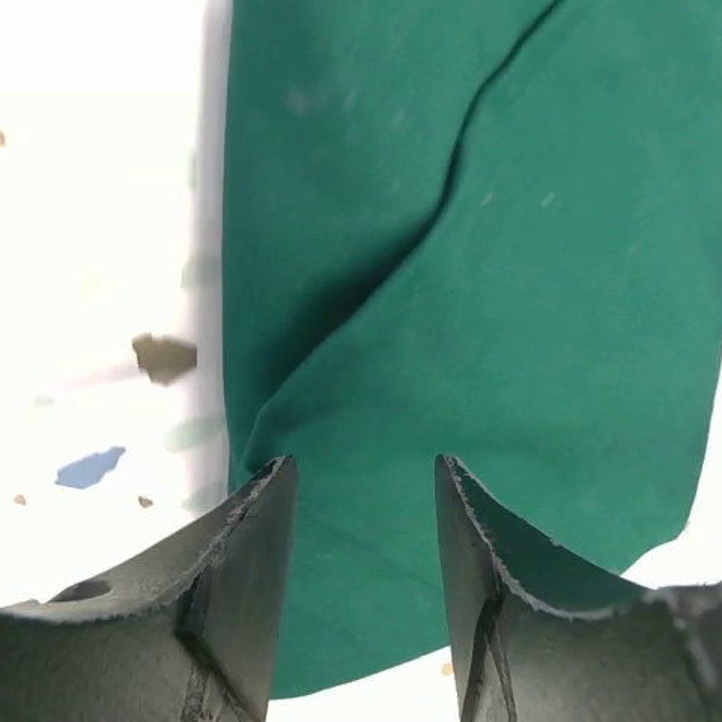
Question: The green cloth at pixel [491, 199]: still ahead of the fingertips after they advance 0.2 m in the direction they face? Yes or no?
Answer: no

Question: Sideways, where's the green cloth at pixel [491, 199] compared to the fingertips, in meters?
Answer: Roughly 0.040 m to the right.

